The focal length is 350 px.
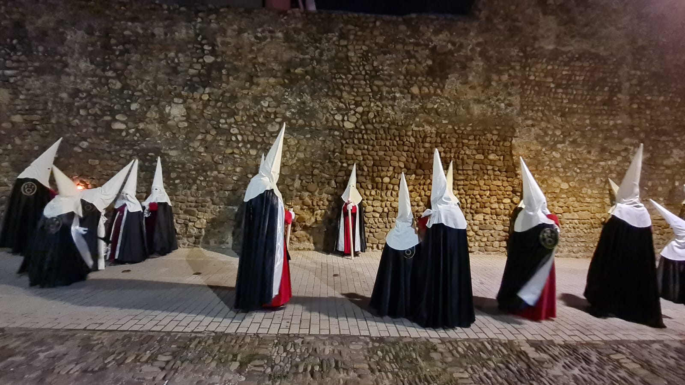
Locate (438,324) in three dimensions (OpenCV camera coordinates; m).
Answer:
(1.08, 1.49, 3.99)

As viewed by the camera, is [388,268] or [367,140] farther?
[367,140]

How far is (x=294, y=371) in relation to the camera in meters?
2.99

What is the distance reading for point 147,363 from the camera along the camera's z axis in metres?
3.02

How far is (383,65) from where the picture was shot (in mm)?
9062

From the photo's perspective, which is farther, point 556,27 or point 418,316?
point 556,27

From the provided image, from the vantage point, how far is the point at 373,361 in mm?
3207

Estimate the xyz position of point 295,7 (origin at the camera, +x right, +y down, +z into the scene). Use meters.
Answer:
(-1.52, -6.01, 11.48)

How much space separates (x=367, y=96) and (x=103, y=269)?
22.2 ft

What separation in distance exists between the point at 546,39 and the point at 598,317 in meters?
7.60

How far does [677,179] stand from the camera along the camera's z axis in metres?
9.37

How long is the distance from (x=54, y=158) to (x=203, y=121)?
10.8 ft

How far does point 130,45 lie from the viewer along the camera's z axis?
8.64 metres

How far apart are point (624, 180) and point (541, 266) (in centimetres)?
170

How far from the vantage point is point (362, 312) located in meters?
4.48

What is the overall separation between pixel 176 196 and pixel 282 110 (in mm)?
3379

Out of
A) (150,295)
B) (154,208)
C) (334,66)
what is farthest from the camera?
(334,66)

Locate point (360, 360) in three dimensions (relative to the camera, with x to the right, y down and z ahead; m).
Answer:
(0.16, 1.53, 3.22)

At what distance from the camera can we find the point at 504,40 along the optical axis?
9234 millimetres

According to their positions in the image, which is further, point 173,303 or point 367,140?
point 367,140

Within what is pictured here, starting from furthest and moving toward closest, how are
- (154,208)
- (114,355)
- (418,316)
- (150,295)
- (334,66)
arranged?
(334,66)
(154,208)
(150,295)
(418,316)
(114,355)

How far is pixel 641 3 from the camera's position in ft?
30.5

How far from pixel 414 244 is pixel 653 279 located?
2968mm
